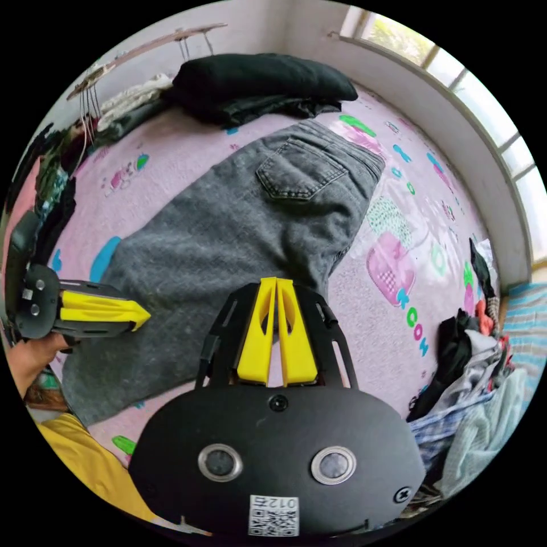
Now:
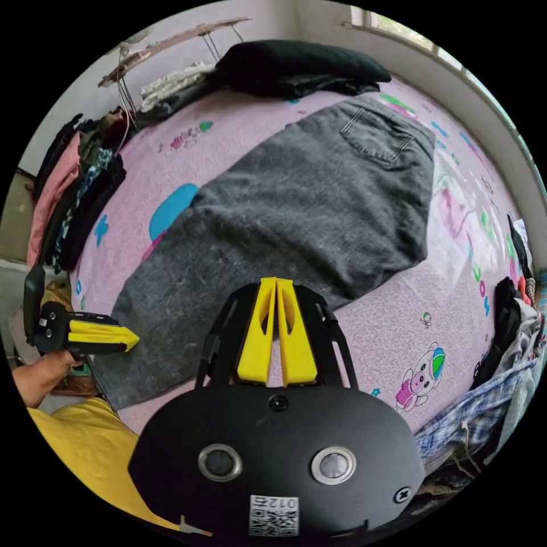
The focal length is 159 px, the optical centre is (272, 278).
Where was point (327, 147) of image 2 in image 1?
[236, 199]
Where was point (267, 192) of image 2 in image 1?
[172, 259]
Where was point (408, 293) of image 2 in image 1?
hidden
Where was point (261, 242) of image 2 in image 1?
[166, 308]
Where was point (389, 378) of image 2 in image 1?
hidden
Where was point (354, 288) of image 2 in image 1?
hidden
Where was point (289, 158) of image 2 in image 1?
[196, 216]
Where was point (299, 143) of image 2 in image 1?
[209, 197]
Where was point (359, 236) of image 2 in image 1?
hidden
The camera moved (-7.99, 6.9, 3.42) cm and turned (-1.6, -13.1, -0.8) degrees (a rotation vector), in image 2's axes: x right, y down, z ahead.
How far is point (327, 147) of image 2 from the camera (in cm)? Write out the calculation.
Same point in image 1: (236, 199)
Lens distortion: too large to triangulate
Estimated depth ≈ 17.5 cm
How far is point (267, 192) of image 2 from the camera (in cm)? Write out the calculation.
Same point in image 1: (172, 259)
Lens distortion: too large to triangulate
Estimated depth ≈ 17.4 cm
